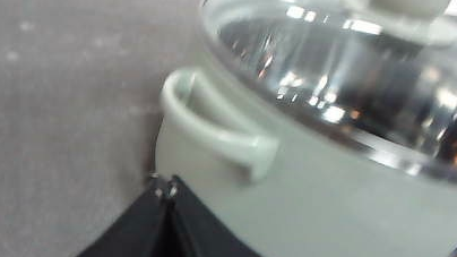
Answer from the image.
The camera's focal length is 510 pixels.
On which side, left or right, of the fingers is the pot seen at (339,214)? Right, no doubt.
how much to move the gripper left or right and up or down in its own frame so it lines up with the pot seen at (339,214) It's 0.081 meters to the right and 0.068 meters down.
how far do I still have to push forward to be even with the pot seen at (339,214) 0.090 meters.
